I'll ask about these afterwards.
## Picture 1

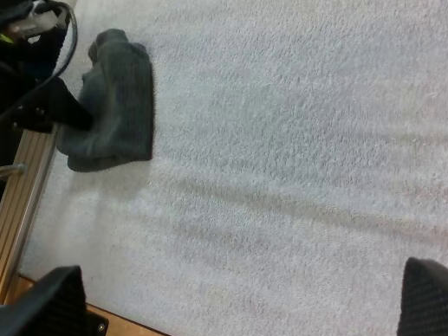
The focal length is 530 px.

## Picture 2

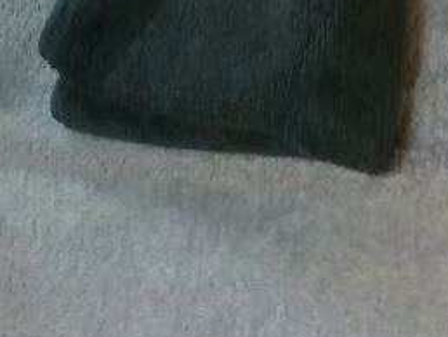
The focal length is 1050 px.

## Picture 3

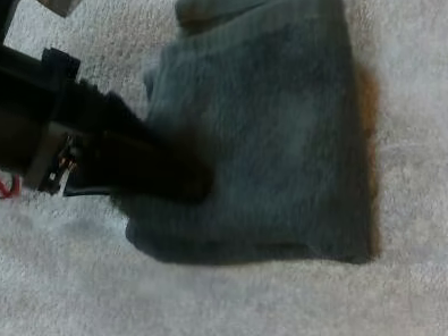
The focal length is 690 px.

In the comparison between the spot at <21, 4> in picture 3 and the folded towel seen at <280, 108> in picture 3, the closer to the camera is the folded towel seen at <280, 108> in picture 3.
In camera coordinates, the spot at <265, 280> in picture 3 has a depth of 34.1cm.
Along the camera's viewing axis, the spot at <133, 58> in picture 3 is 41.4cm out.
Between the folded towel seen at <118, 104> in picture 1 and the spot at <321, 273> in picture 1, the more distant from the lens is the folded towel seen at <118, 104> in picture 1.
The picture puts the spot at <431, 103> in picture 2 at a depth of 33.1cm.
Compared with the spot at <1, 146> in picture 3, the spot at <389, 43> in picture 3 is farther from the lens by 5.9cm.
